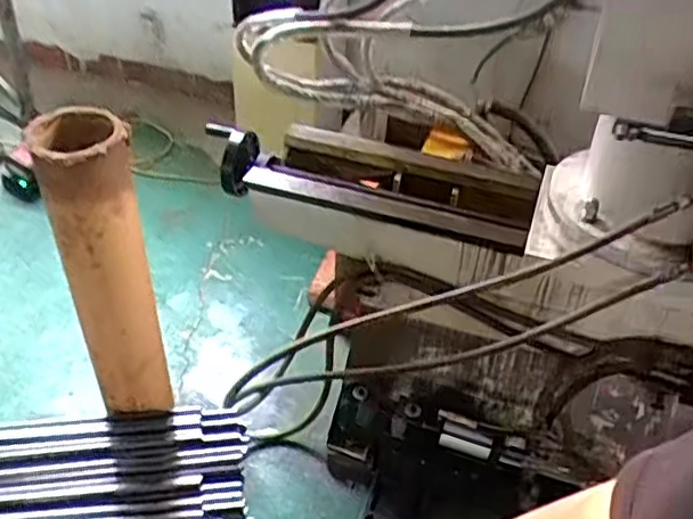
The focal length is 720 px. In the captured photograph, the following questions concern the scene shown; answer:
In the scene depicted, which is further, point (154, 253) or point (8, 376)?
point (154, 253)

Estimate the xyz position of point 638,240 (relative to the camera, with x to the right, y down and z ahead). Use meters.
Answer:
(0.500, -0.032, 1.232)

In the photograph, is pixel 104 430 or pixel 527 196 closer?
pixel 104 430

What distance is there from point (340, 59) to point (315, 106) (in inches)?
6.94

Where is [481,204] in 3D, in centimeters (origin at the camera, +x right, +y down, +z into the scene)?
(32.8, -13.4, 174.8)

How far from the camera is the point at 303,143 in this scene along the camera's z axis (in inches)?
69.31

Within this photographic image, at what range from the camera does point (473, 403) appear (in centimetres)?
166.0

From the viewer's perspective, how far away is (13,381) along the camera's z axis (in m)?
1.853

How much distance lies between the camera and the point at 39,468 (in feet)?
2.830

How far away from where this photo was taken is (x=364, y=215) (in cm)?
148.2

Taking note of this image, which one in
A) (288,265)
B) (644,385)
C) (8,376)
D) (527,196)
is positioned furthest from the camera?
(288,265)

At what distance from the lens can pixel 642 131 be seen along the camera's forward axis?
2.647ft

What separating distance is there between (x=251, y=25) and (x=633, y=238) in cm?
99.4

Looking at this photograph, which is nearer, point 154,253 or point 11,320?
point 11,320

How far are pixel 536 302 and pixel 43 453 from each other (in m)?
0.983

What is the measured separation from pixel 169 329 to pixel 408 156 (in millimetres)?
889

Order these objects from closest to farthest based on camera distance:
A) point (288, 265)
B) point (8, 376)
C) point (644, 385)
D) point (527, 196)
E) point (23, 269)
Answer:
point (644, 385)
point (527, 196)
point (8, 376)
point (23, 269)
point (288, 265)

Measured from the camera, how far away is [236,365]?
1978mm

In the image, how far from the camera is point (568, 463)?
1.521 m

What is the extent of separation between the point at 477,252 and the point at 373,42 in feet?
2.105

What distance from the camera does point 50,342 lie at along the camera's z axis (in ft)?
6.334

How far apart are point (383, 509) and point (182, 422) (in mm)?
925

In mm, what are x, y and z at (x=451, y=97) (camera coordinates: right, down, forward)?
(275, -424, 1881)
